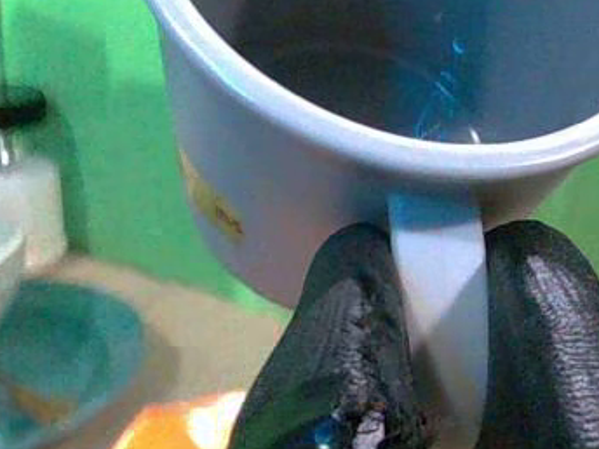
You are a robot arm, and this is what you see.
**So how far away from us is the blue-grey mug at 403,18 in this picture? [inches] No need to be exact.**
That's 6 inches.

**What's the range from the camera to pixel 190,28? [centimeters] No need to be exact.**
It's roughly 8 centimeters from the lens.

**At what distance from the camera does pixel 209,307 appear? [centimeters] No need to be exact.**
Approximately 57 centimeters.

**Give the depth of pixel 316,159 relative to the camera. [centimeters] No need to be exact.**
I'd say 8 centimeters.

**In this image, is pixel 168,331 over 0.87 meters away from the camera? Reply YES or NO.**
NO.

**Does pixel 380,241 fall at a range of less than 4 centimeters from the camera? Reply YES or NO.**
NO.

